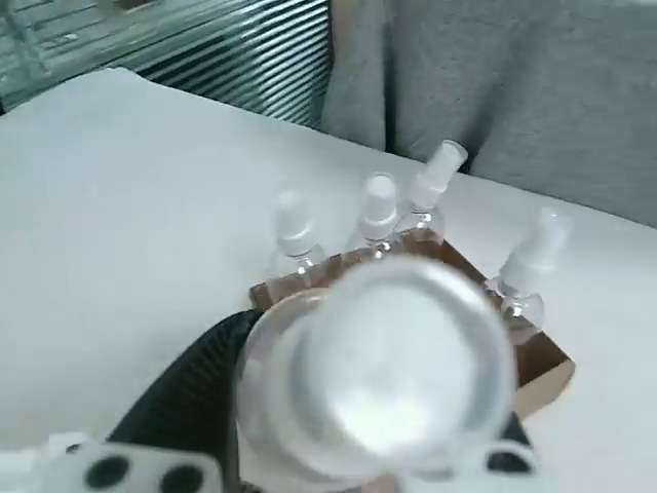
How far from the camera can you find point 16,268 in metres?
0.416

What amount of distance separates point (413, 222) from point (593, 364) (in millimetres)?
176

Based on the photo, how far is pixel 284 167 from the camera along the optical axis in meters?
0.530

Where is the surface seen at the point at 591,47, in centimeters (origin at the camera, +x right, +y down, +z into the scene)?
(20.9, -16.4, 38.2)

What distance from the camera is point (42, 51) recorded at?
0.710m

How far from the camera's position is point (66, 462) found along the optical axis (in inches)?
2.76

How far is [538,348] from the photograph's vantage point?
0.295 m

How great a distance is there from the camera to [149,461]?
0.072 m

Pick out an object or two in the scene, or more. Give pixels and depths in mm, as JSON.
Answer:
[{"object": "boxed bottles", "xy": [378, 211], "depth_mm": 273}]

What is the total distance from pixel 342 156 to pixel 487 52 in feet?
0.629

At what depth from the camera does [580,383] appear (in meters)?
0.335

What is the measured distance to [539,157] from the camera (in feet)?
1.539

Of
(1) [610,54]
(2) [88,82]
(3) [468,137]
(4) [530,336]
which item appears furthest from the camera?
(2) [88,82]

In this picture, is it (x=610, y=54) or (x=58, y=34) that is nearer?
(x=610, y=54)

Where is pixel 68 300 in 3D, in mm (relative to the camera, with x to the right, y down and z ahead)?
(-226, 45, 389)

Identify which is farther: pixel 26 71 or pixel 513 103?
pixel 26 71

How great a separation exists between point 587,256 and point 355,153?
0.272 metres

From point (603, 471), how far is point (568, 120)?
299mm
